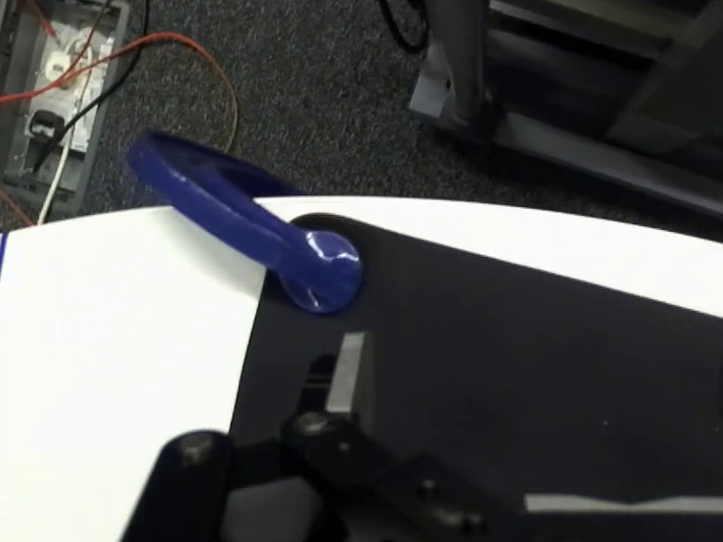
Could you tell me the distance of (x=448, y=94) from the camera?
0.871 metres

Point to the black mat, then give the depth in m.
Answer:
[522,317], 0.226 m

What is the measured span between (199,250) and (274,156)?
0.790 m

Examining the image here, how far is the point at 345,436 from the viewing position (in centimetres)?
11.1

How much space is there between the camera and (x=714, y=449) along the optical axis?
0.215m

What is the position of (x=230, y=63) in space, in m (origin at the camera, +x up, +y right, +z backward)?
(0.324, -0.201, -1.024)

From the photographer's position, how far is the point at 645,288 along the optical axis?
0.218 metres

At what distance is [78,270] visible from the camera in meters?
0.258

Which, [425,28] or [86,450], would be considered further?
[425,28]

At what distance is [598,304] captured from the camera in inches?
8.67

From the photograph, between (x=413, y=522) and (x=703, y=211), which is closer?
(x=413, y=522)

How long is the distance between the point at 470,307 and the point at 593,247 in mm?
49

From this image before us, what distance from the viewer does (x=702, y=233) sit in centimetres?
89.7

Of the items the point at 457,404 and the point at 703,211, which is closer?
the point at 457,404

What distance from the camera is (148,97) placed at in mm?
1053

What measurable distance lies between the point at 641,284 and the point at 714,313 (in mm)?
27

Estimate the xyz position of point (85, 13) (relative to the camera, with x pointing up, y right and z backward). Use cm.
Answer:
(41.4, -44.0, -107.7)

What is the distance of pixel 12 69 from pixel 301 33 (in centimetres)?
49.3
